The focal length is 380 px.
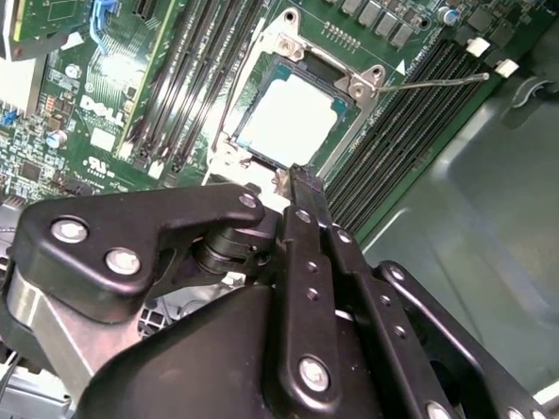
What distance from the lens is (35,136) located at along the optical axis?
0.226 m

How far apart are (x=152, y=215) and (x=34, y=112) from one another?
184 mm

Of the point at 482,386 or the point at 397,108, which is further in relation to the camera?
the point at 397,108

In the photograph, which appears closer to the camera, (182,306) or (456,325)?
(456,325)

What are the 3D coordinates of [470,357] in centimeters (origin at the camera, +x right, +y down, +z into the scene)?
(5.0, 3.9, 9.9)

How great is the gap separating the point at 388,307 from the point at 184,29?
0.171 m

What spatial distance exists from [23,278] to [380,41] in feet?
0.638

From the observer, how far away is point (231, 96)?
0.654ft

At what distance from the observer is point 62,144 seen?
228 millimetres

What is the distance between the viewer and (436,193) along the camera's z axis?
225 mm

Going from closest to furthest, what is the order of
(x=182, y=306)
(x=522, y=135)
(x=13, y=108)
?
(x=522, y=135)
(x=13, y=108)
(x=182, y=306)

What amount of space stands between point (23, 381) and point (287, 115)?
9.23 inches

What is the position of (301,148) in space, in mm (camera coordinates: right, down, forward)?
(13, -36, 223)

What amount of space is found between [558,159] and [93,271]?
0.186m

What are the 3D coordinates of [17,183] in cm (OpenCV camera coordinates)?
(-17.6, -1.7, 24.4)

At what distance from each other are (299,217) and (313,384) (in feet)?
0.219

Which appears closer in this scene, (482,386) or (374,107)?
(482,386)

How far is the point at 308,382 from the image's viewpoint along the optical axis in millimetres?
62

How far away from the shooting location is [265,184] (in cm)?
23.6

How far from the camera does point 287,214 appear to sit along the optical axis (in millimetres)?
123

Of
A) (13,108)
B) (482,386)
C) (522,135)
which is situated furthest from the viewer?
(13,108)

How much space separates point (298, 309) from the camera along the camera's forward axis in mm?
78

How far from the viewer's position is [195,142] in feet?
0.749
